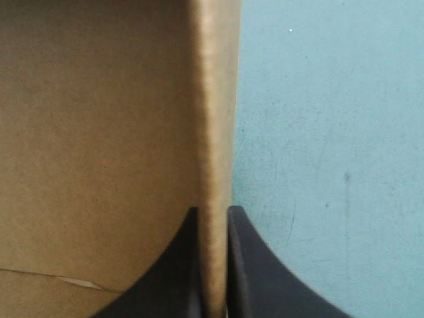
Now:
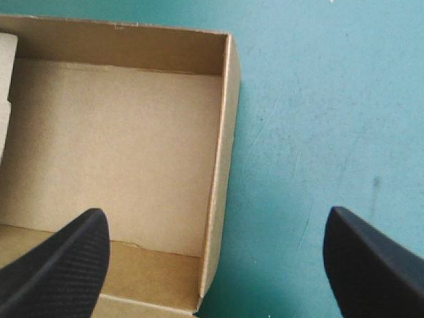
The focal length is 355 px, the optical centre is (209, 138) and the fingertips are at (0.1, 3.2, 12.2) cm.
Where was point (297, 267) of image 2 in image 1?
[290, 261]
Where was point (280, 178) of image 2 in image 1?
[265, 180]
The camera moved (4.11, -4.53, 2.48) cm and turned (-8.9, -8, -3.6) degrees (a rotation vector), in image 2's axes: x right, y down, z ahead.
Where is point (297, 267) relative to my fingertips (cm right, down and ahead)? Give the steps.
Match in image 1: (290, 261)
Lens distortion: small
Corrected for the turn = (290, 261) rotated by (8.9, 8, 3.6) degrees = (333, 212)
Disparity in y = 212 - 267 = -55 px
Pixels from centre = 212 - 138 = 74 px
Depth = (focal length * move down - pixels from centre * move ahead) / disparity = (355 * (-4.53) - 74 * 2.48) / (-55) = (-1608.15 - 183.52) / (-55) = -1791.67 / (-55) = 32.6 cm
Right of the camera = (x - centre x) * depth / focal length = (297 - 209) * 32.6 / 355 = 8.1 cm
Down from the camera = (y - centre y) * depth / focal length = (267 - 138) * 32.6 / 355 = 11.8 cm
Offset = (right, down, depth) - fingertips = (8.1, 11.8, 32.6) - (0.1, 3.2, 12.2) = (8.0, 8.6, 20.4) cm
Would closing now pinch that exact spot? no
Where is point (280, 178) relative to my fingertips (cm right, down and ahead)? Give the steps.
Match in image 1: (265, 180)
Lens distortion: small
Corrected for the turn = (265, 180) rotated by (8.9, 8, 3.6) degrees = (316, 130)
Disparity in y = 130 - 178 = -48 px
Pixels from centre = 130 - 138 = -8 px
Depth = (focal length * move down - pixels from centre * move ahead) / disparity = (355 * (-4.53) - (-8) * 2.48) / (-48) = (-1608.15 - (-19.84)) / (-48) = -1588.31 / (-48) = 33.1 cm
Right of the camera = (x - centre x) * depth / focal length = (280 - 209) * 33.1 / 355 = 6.6 cm
Down from the camera = (y - centre y) * depth / focal length = (178 - 138) * 33.1 / 355 = 3.7 cm
Offset = (right, down, depth) - fingertips = (6.6, 3.7, 33.1) - (0.1, 3.2, 12.2) = (6.5, 0.5, 20.9) cm
Would closing now pinch that exact spot? no
